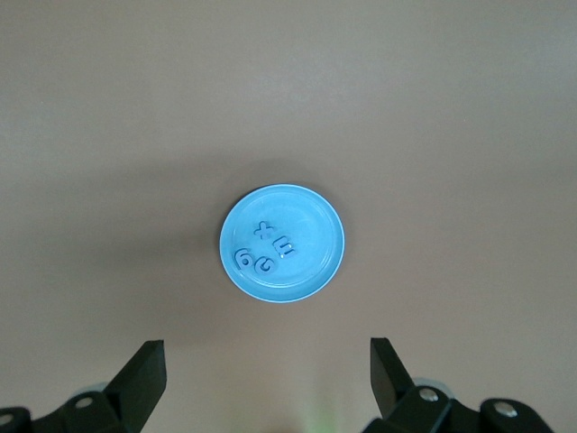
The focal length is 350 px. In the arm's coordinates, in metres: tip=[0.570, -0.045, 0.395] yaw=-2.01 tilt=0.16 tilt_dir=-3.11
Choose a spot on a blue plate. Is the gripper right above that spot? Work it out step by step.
Blue plate: pixel (283, 234)
Where the gripper would land: (262, 193)
Offset right in the picture ~ 0.032 m
Offset up in the picture ~ -0.070 m
Picture right, in the arm's axes = (cos(yaw), sin(yaw)) = (cos(-2.01), sin(-2.01)) = (-0.425, -0.905)
Picture up, in the arm's axes = (-sin(yaw), cos(yaw)) = (0.905, -0.425)
Move = offset right * picture right + offset up * picture up = 0.032 * (-0.425, -0.905) + (-0.070) * (0.905, -0.425) = (-0.077, 0.001) m
New position = tip + move = (0.570, -0.045) + (-0.077, 0.001) = (0.493, -0.044) m
Length of the move = sqrt((-0.077)**2 + 0.001**2) = 0.077 m
Lined up (within 0.02 m)? 0.077 >= 0.02, so no
